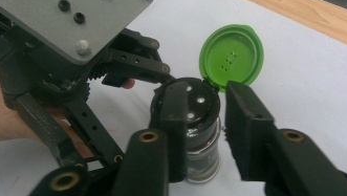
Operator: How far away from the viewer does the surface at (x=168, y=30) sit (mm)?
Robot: approximately 329 millimeters
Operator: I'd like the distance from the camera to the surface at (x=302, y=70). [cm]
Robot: approximately 25.2 centimeters
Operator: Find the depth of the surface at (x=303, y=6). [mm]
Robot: approximately 342 millimeters
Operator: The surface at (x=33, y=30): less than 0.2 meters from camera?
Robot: yes
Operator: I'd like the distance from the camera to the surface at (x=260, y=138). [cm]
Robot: approximately 7.2 centimeters
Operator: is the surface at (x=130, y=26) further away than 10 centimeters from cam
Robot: yes
